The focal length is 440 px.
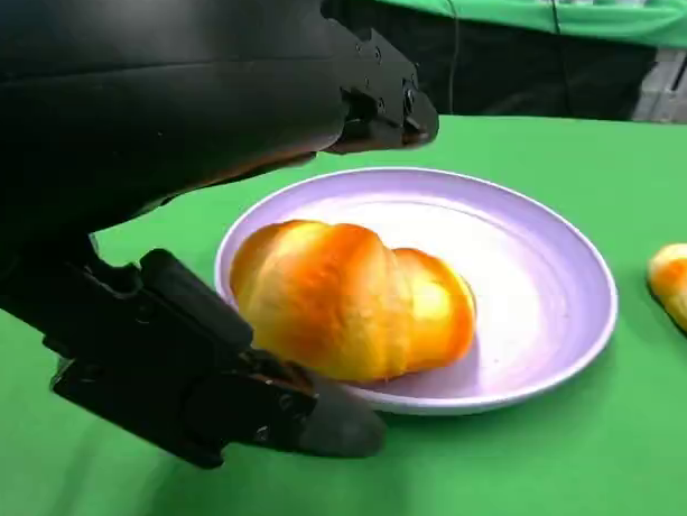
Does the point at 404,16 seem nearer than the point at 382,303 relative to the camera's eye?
No

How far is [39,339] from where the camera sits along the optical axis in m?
0.219

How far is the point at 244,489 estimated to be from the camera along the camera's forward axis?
6.16 inches

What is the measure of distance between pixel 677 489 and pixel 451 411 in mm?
88

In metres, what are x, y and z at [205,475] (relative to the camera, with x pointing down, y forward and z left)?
(0.080, 0.161, 0.050)

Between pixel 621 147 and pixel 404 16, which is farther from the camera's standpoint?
pixel 404 16

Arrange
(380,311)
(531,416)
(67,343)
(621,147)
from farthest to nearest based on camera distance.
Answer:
(621,147) > (531,416) > (380,311) > (67,343)

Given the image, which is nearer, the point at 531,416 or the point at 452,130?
the point at 531,416

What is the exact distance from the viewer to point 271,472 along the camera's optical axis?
0.162m

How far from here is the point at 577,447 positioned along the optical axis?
0.554 ft

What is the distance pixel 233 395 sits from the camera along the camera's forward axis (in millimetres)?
90

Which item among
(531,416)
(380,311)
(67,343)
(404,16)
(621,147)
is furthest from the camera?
(404,16)

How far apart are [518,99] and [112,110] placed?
0.952 meters

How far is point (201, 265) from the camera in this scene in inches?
10.61

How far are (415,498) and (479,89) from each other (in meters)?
0.871

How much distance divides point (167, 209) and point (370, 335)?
237mm

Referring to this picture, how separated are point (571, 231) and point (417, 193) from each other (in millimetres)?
103

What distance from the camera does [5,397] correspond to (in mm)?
190

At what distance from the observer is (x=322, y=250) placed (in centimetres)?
15.4

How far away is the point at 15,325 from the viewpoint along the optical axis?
8.90 inches

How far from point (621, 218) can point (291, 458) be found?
29.2 centimetres

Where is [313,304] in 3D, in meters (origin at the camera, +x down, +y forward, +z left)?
(0.016, 0.147, 0.010)

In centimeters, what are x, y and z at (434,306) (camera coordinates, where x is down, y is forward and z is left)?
(1.8, 16.1, -3.3)
